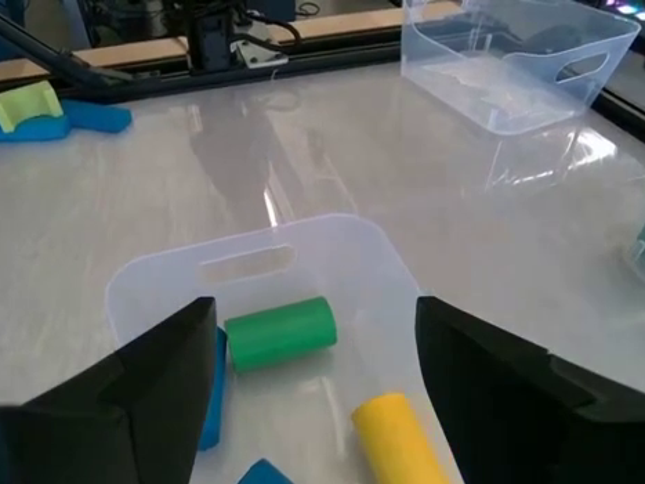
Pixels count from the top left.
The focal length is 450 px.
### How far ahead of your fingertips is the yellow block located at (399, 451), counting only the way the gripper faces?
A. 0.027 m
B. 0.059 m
B

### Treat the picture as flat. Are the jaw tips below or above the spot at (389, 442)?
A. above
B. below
A

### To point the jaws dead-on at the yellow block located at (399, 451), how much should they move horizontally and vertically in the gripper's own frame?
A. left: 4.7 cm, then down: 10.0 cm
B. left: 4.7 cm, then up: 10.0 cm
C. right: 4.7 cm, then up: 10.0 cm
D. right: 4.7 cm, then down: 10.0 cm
D

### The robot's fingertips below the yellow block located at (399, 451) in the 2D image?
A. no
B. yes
A

